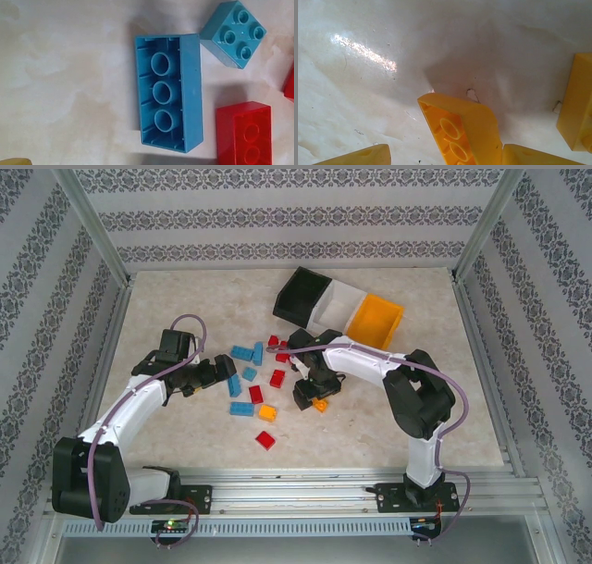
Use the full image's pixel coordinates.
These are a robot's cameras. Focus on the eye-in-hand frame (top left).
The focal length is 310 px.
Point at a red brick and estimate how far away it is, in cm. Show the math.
Position in the image: (242, 141)
Endpoints: (217, 144), (271, 142)
Size in pixels = √((271 − 217)² + (144 − 142)²) = 54 px
Actual size ≈ 3.8 cm
Distance from the camera = focal length × actual size ÷ size in pixels = 310 × 3.8 ÷ 54 = 21.8 cm
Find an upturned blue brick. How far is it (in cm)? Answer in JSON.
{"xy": [168, 93], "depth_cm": 17.4}
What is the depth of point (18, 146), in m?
0.159
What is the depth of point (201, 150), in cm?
21.3
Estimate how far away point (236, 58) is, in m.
0.196
